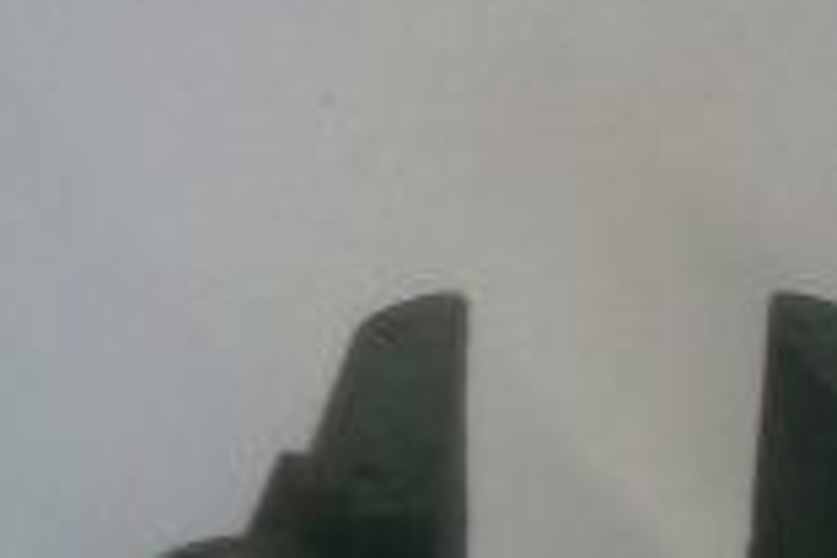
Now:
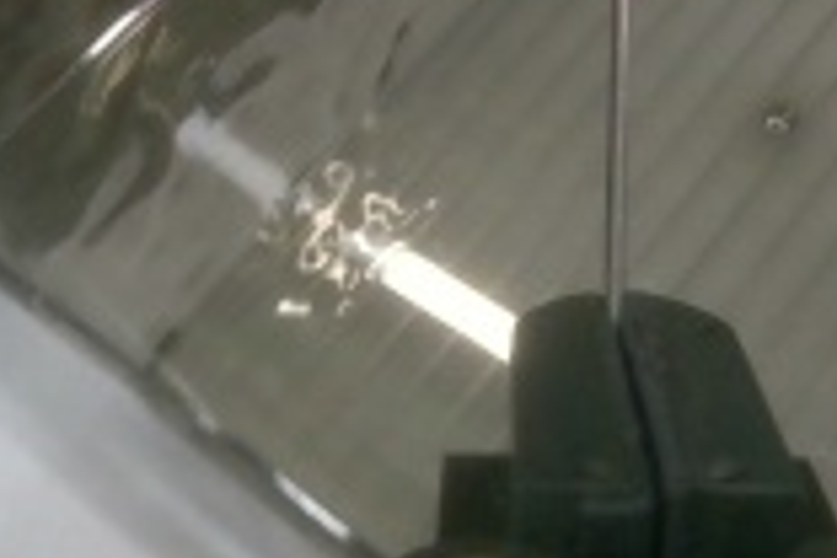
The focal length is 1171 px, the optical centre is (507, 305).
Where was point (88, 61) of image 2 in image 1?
out of view
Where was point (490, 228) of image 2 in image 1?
out of view
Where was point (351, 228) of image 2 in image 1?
out of view
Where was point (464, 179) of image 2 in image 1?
out of view
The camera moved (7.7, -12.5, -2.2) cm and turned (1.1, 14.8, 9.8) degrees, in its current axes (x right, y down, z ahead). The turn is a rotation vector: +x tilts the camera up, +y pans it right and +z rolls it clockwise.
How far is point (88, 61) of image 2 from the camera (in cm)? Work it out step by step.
Match in image 1: out of view, so can't triangulate
Estimated depth ≈ 17.9 cm
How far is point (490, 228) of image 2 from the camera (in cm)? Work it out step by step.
Match in image 1: out of view, so can't triangulate
Estimated depth ≈ 24.8 cm
